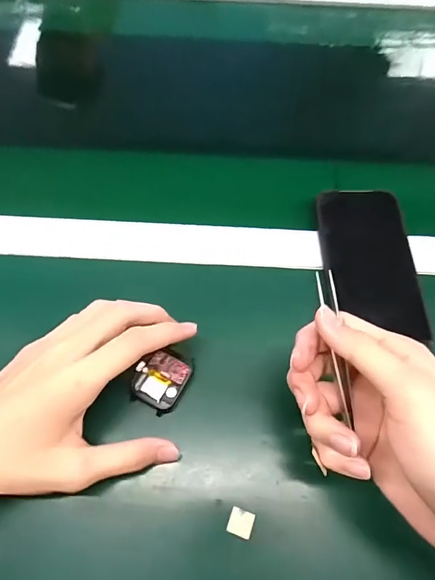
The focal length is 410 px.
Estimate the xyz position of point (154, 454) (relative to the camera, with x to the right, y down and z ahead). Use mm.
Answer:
(-42, 110, 273)

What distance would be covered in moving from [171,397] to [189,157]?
3.567ft

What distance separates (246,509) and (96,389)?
5.11 inches

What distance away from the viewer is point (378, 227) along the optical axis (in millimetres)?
360

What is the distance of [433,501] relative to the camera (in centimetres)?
19.7

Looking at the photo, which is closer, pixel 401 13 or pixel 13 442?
pixel 13 442

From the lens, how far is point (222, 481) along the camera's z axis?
28.2 centimetres

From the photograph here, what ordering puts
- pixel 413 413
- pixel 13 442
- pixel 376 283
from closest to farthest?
pixel 413 413 → pixel 13 442 → pixel 376 283

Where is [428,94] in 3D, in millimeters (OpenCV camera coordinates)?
(709, -656, 1368)

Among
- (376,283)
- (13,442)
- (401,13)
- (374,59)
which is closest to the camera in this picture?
(13,442)

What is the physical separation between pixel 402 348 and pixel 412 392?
32 mm

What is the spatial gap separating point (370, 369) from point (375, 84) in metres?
1.51

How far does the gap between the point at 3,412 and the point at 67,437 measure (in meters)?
0.04

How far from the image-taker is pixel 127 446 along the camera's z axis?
10.43 inches

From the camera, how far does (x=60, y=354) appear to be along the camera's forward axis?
261mm

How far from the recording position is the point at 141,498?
0.28 metres

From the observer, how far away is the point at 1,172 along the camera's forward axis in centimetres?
107.9

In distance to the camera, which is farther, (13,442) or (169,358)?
(169,358)

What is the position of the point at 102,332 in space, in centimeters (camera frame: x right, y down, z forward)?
(-7.6, 2.8, 27.1)

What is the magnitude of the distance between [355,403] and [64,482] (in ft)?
0.61

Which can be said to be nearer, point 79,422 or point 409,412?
point 409,412

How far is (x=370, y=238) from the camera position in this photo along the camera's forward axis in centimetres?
35.5

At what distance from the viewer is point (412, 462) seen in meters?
0.20
